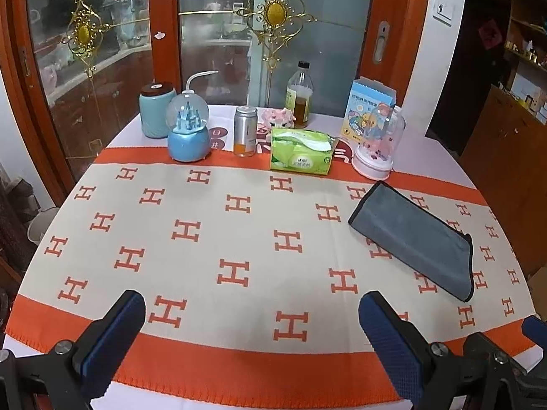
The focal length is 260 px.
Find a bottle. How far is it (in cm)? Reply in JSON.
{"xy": [300, 85], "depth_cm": 63.3}
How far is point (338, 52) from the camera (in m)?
0.68
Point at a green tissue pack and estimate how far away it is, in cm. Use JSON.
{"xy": [303, 151], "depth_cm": 52.4}
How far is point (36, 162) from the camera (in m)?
0.97
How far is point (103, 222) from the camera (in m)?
0.44
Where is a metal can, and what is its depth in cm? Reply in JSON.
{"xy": [245, 114], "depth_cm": 52.7}
